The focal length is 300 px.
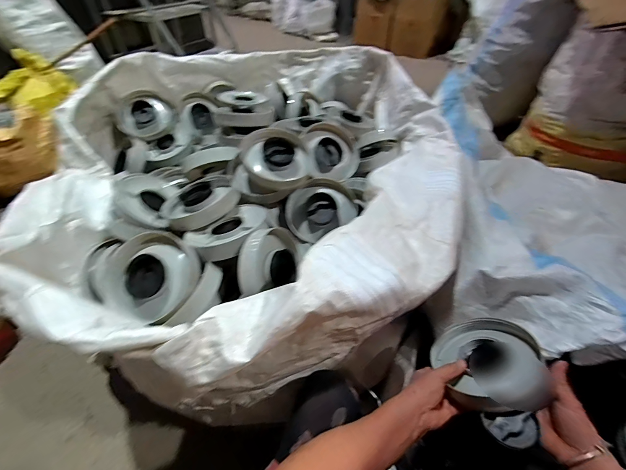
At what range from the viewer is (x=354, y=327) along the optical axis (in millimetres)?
443

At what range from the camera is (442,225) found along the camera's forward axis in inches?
23.23

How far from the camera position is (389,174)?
0.70 metres

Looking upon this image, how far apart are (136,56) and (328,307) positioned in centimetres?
111.9

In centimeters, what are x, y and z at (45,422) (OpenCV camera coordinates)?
(-74.6, 52.3, 84.6)

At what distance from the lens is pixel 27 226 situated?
0.56 meters

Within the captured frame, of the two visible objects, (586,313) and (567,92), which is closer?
(586,313)

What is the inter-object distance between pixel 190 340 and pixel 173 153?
29.23 inches

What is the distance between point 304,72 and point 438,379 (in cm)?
128.2

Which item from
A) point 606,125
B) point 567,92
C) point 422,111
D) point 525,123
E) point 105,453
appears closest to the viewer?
point 105,453

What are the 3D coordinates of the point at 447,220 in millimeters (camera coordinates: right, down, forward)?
(271, -30, 611)

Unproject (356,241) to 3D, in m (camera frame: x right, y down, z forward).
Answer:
(0.065, 0.010, 0.459)

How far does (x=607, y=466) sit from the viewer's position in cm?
37.5

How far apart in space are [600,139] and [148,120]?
1809mm

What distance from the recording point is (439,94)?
4.837 feet

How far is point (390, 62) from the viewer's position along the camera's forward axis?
1100 mm

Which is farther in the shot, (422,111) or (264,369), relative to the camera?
(422,111)

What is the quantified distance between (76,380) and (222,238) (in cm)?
75.7

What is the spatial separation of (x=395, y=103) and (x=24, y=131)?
5.023 feet

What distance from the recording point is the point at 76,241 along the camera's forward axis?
62.6 cm

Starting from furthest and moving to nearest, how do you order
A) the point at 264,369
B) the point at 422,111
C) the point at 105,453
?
1. the point at 422,111
2. the point at 105,453
3. the point at 264,369

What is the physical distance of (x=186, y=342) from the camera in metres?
0.38

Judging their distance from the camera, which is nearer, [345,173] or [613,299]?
[613,299]
